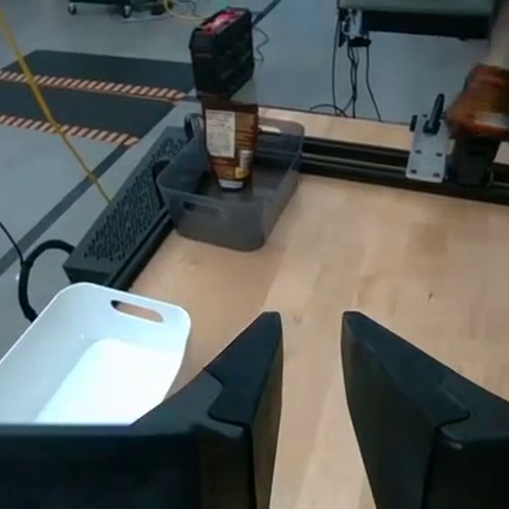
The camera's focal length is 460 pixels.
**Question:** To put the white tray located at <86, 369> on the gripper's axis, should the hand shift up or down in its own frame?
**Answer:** Down

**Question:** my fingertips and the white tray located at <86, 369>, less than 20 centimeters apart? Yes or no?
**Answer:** No

